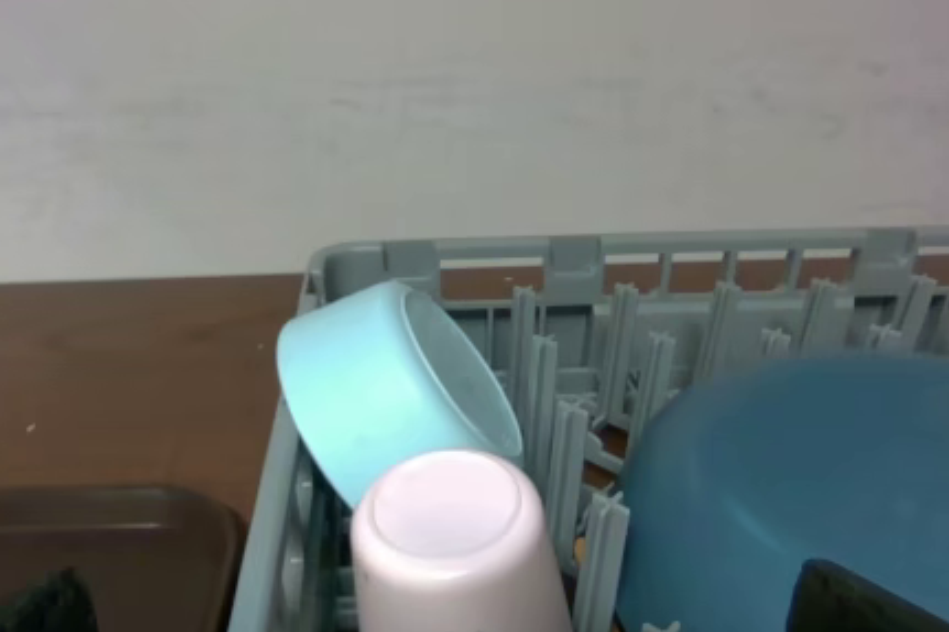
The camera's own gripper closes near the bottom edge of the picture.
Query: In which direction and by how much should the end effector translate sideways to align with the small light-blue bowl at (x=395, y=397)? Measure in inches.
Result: Left by 0.4 inches.
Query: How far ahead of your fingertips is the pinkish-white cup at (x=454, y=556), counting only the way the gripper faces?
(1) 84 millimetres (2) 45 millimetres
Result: (1) 84 millimetres
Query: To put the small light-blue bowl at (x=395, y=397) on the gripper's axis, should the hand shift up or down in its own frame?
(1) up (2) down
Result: (2) down
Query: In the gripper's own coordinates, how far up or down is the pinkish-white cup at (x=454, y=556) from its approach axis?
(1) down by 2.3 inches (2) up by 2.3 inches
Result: (1) down by 2.3 inches
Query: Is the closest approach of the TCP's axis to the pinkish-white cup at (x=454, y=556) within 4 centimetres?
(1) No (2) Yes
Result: (1) No
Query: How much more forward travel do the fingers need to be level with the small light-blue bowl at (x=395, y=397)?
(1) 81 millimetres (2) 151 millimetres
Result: (2) 151 millimetres
